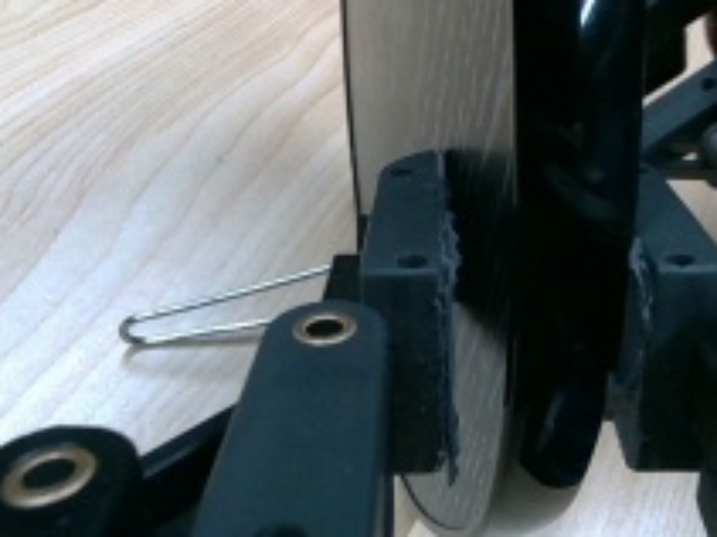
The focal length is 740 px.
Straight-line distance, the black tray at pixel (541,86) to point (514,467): 0.05 metres.
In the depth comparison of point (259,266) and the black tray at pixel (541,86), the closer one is the black tray at pixel (541,86).
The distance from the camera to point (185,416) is 0.21 metres.
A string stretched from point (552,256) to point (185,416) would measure 0.15 metres.
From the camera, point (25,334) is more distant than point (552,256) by 0.14 metres.
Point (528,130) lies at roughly 0.08 metres from the camera.
